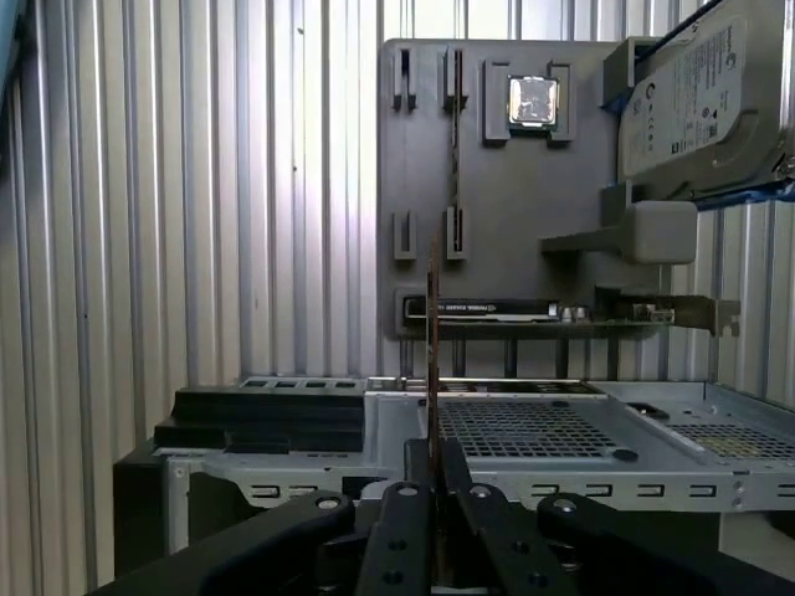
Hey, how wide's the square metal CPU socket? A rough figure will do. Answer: Something like 3 centimeters.
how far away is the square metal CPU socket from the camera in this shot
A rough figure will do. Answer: Depth: 34 centimeters.
